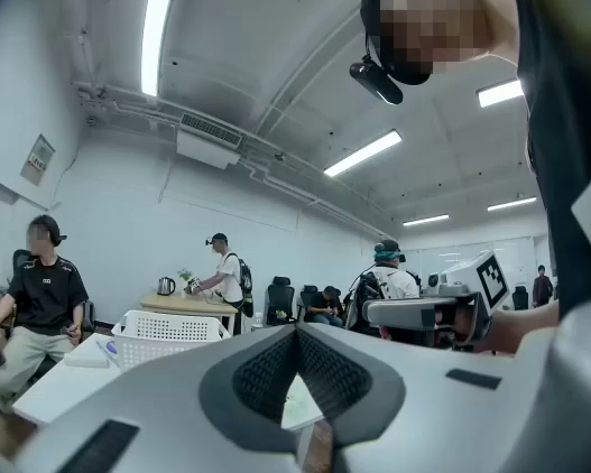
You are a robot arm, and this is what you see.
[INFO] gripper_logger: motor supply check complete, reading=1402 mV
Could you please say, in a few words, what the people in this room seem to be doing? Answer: Handling objects with head-worn and hand-held devices
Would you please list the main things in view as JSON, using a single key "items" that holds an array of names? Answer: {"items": ["people", "white basket", "white table", "wooden-topped table", "kettle", "flowers", "office chairs", "backpacks", "ceiling lights", "air conditioner", "gripper", "square black-and-white marker"]}
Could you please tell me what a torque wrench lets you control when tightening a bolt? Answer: The amount of turning force
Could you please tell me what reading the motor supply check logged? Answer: The motor supply check logged a reading of 1402 mV.
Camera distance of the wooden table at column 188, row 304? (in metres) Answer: 1.64
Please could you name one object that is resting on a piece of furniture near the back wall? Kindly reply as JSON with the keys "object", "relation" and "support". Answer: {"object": "kettle", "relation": "on", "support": "wooden-topped table"}
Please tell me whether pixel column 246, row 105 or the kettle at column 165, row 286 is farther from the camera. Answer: pixel column 246, row 105
